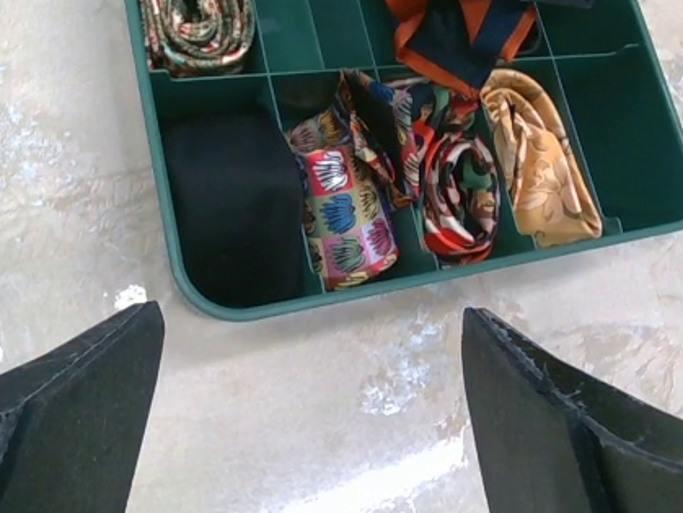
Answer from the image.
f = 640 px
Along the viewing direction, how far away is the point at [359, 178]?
305 millimeters
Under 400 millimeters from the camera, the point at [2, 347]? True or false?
true
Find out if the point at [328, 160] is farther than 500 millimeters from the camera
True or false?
false
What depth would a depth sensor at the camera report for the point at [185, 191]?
287 millimeters
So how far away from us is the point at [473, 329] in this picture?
136 millimeters
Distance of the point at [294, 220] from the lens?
297 millimeters
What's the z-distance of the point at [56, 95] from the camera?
340 millimeters
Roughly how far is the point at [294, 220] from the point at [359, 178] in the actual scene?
38 millimeters
